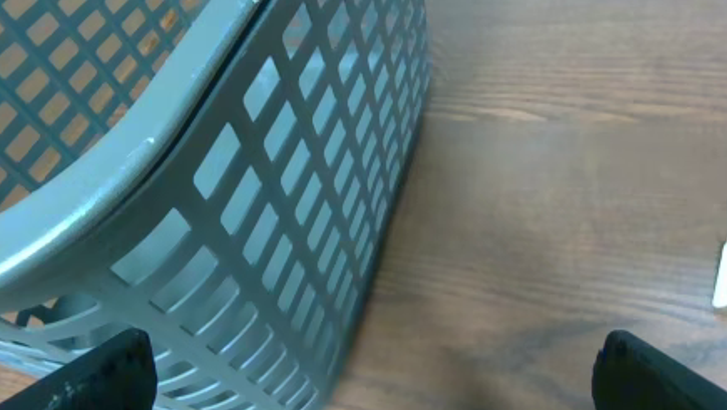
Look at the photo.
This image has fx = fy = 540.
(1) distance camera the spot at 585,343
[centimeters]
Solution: That's 35.4 centimeters.
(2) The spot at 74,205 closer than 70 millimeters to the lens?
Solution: No.
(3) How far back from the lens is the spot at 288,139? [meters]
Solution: 0.228 meters or so.
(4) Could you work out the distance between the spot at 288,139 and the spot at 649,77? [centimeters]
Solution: Around 38.6 centimeters.
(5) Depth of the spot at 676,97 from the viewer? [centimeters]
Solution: Looks like 45.2 centimeters.
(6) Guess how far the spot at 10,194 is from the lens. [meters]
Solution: It's 0.386 meters away.
